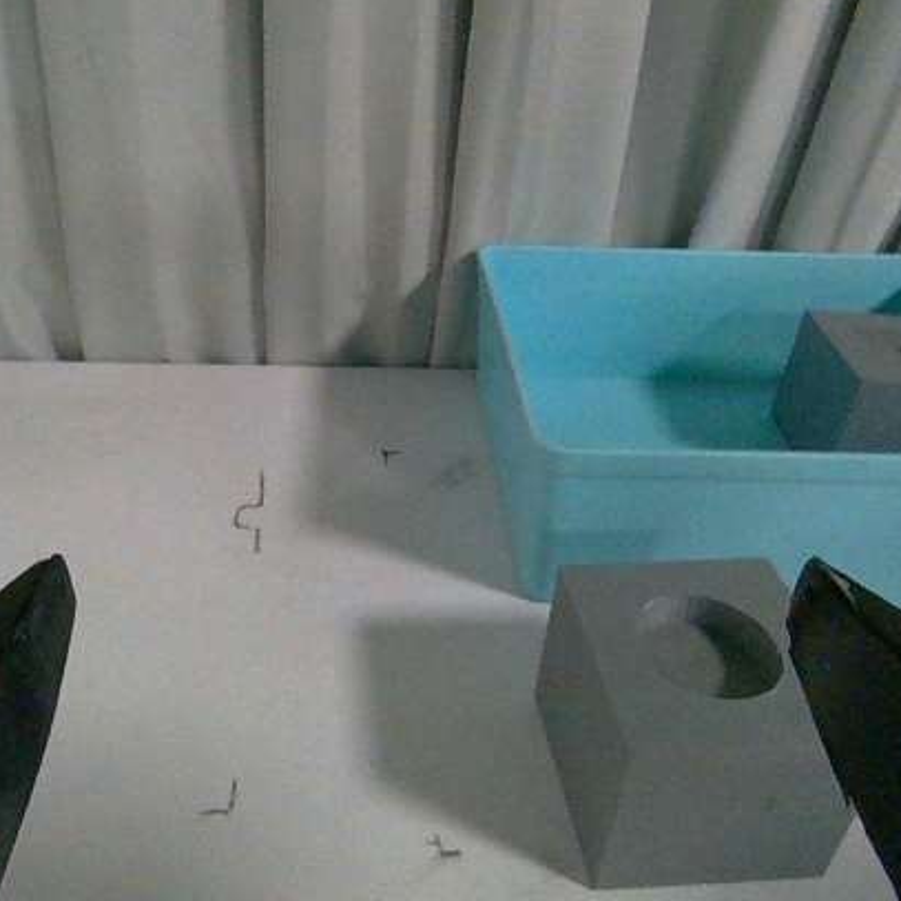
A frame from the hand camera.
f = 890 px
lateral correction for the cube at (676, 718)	Right
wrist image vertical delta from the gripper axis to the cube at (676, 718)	17.8cm down
